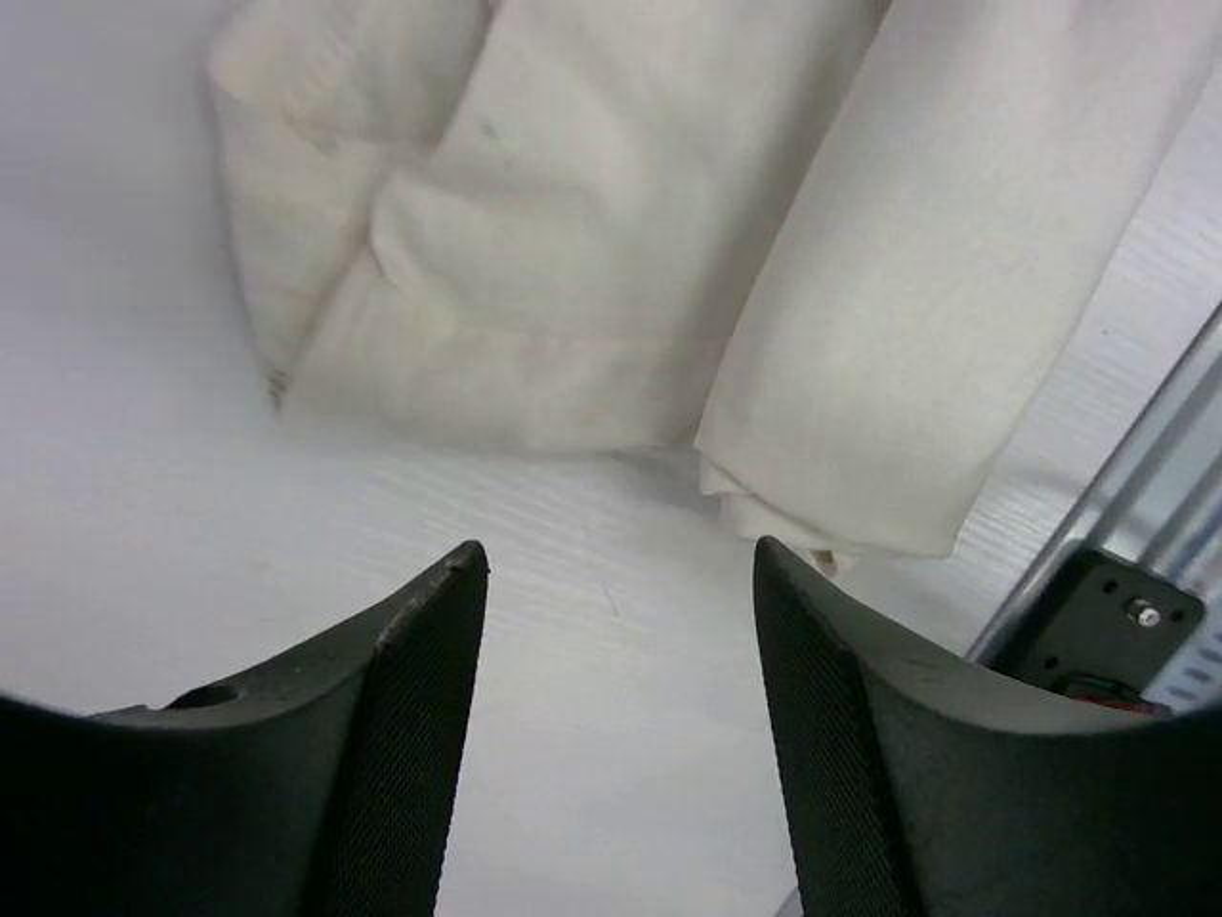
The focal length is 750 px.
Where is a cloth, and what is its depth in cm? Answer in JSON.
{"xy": [510, 209], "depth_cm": 22.3}
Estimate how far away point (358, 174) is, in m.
0.211
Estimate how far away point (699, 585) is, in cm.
28.7
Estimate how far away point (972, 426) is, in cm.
21.5
